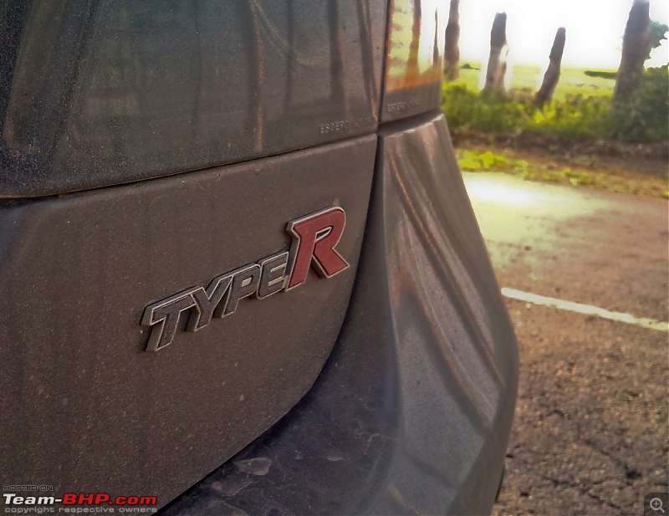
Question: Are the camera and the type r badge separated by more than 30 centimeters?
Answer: yes

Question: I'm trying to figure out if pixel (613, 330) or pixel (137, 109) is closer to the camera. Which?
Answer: Pixel (137, 109) is nearer the lens.

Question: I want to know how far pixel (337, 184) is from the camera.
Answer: It's about 54.5 centimeters away.

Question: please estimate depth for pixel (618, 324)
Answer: I'd say 72.1 centimeters.

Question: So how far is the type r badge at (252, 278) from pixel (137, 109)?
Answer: About 10.7 centimeters apart.

